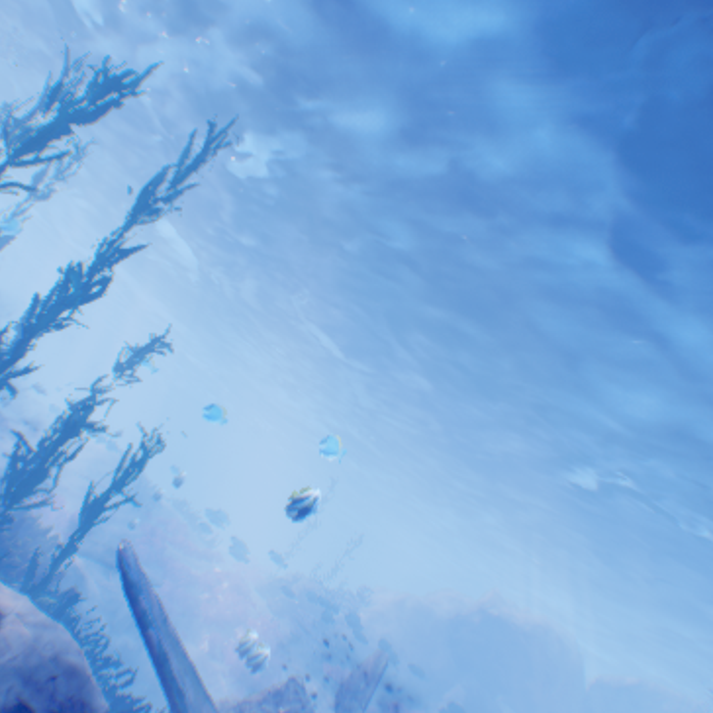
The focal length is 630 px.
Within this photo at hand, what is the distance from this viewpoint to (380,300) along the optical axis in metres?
22.3

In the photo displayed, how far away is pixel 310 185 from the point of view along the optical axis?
18705 millimetres

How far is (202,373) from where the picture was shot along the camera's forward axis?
60.4 meters

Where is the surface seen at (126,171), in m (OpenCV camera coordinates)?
(-10.50, -8.47, 27.63)

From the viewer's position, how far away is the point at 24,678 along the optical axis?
228 inches

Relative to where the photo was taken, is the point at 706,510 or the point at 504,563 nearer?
the point at 706,510

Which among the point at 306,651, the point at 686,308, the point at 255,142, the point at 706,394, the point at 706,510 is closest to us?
the point at 686,308

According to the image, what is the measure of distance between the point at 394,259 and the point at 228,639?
15.4 meters

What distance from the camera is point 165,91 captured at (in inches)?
763

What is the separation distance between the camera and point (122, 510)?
27.0 metres

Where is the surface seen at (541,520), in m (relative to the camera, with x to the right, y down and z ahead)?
(9.00, 7.92, 31.65)

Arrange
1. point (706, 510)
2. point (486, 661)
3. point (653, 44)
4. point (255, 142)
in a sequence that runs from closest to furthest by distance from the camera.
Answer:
1. point (653, 44)
2. point (255, 142)
3. point (706, 510)
4. point (486, 661)

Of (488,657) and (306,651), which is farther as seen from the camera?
(488,657)

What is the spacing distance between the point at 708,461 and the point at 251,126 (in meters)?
16.0

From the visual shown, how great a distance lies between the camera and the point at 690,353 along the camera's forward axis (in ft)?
48.0

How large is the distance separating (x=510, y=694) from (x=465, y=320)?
63.3 feet

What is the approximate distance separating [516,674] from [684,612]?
321 inches

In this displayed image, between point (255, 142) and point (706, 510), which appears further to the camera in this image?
point (706, 510)

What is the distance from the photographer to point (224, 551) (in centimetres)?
4316

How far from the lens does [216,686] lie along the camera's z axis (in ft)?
70.3

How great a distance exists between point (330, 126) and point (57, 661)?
1327cm

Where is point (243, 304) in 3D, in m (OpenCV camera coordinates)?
(-6.08, -2.86, 33.18)

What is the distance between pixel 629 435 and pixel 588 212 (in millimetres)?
9113
